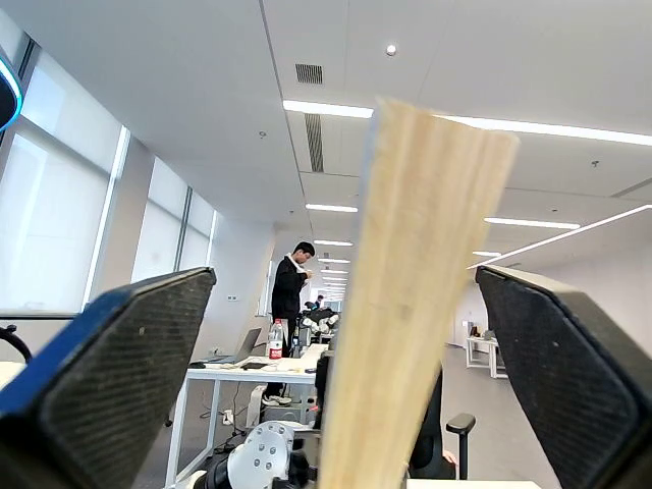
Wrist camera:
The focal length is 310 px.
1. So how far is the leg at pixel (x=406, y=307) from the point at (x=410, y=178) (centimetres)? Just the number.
3.8
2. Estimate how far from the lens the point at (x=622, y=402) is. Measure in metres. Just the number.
0.048
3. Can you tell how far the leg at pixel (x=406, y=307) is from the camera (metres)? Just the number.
0.095
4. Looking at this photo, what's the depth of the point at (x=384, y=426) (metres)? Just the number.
0.118
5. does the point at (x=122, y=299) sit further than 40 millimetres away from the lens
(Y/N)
Y
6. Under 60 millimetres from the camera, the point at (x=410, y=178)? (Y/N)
N
